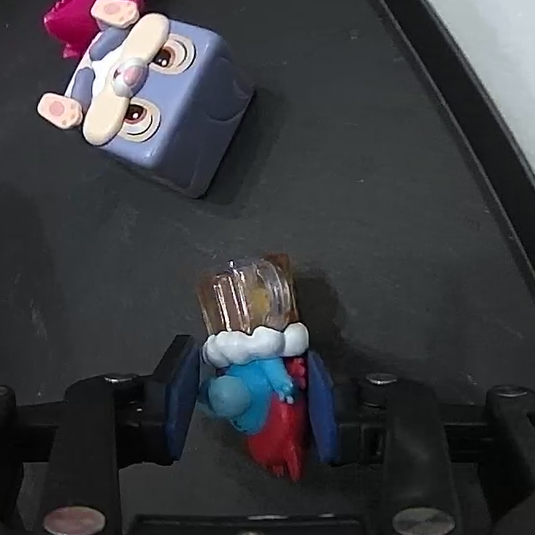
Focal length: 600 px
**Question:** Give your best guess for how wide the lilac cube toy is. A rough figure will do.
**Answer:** 0.05 m

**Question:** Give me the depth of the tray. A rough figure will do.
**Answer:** 0.17 m

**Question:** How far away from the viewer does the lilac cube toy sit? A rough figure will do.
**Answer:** 0.16 m

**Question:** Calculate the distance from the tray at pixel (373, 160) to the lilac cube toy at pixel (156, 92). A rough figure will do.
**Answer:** 0.06 m

